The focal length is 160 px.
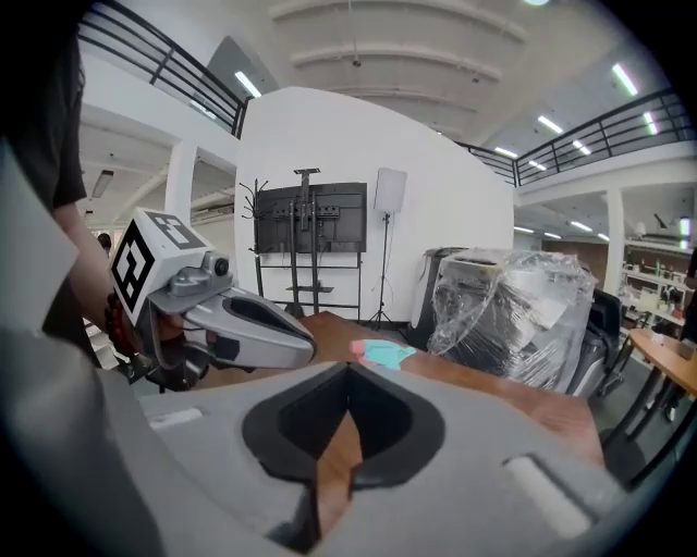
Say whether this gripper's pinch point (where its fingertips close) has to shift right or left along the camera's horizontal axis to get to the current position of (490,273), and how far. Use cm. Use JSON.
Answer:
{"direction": "right", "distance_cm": 41.3}

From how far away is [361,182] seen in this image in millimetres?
1547

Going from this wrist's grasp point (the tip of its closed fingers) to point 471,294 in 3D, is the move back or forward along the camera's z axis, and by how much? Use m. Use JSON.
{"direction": "forward", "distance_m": 0.367}

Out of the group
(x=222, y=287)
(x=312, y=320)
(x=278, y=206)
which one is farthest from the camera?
(x=278, y=206)

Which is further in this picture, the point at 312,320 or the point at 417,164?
the point at 417,164

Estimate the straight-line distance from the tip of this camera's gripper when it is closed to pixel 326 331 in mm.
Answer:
496

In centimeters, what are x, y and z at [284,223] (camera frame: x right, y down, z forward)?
(-62.2, -53.7, 146.5)

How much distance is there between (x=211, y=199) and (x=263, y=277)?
10.977 ft

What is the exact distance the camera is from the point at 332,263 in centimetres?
164.5

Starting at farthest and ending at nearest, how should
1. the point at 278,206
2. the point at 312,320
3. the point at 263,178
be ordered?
the point at 263,178, the point at 278,206, the point at 312,320

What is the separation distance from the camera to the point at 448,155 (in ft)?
4.815

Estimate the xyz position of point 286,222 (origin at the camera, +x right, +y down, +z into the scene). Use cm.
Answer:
(-60.0, -54.5, 146.2)

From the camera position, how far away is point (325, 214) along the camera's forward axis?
1.397 m

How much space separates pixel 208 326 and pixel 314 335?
48.7 cm

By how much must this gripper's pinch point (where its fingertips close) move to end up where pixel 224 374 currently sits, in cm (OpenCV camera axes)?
(-30.4, 18.3, 21.1)

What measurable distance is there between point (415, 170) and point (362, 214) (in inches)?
32.70

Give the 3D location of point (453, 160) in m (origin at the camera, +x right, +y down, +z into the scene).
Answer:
(1.194, -1.383, 1.474)

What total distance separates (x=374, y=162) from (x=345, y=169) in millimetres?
308

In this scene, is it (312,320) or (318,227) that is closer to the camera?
(312,320)

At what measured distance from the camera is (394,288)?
171.1cm

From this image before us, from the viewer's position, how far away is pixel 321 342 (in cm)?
50.9

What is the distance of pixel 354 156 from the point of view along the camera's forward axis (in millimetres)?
1516

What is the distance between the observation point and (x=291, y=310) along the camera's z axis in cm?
185.3

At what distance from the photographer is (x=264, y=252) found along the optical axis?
1.542 m

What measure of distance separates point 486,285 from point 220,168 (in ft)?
10.178

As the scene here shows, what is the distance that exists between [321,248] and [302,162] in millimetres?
1056
